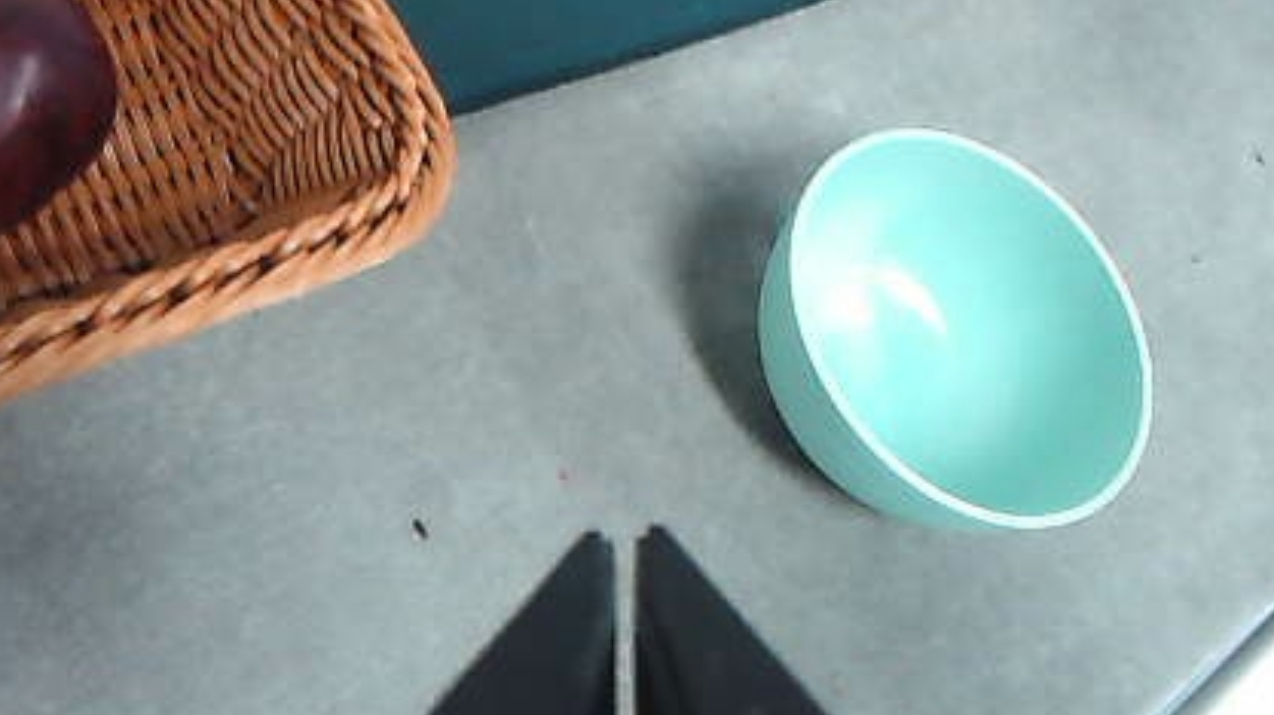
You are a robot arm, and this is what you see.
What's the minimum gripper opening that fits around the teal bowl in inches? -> 4.6 in
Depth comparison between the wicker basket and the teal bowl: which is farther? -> the teal bowl
